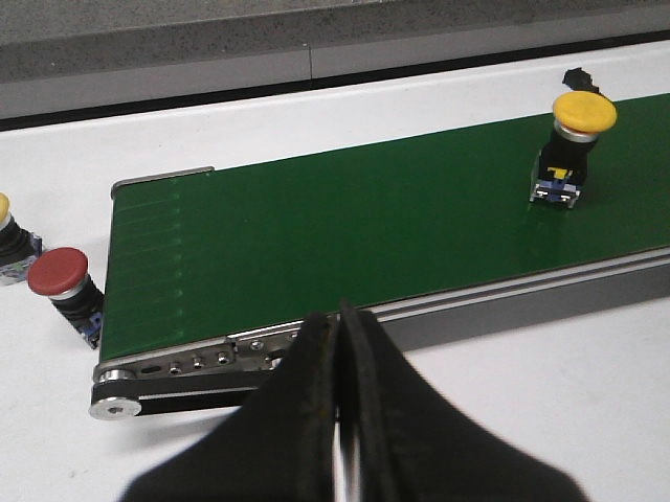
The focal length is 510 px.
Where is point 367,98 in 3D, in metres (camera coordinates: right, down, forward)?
(0.035, -0.143, 0.570)

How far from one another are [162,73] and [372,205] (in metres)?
0.303

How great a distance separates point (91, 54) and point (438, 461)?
0.550 m

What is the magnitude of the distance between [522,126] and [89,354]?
0.383 metres

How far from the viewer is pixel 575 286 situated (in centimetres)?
35.2

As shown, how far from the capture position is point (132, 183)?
39.9 centimetres

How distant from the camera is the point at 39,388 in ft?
1.200

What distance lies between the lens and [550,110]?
0.545 m

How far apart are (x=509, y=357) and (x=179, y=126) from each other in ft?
1.302

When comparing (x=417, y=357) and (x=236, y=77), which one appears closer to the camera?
(x=417, y=357)

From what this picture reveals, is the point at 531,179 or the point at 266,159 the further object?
the point at 266,159

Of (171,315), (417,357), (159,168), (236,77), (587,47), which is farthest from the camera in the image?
(587,47)

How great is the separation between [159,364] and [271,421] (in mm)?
258

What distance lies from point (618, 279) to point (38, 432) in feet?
1.337

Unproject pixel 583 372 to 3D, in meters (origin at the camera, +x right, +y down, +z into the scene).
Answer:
(0.172, 0.101, 0.360)

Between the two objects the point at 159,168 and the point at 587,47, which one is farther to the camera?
the point at 587,47

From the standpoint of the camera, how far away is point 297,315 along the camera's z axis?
0.318 m

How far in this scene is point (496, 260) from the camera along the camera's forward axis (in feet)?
1.111

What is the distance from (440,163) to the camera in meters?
0.401

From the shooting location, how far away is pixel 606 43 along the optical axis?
622 mm

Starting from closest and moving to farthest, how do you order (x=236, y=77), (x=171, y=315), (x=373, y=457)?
(x=373, y=457), (x=171, y=315), (x=236, y=77)

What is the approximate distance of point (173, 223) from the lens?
0.372 meters

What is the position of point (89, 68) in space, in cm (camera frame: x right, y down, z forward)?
(-24.8, -16.0, 52.0)
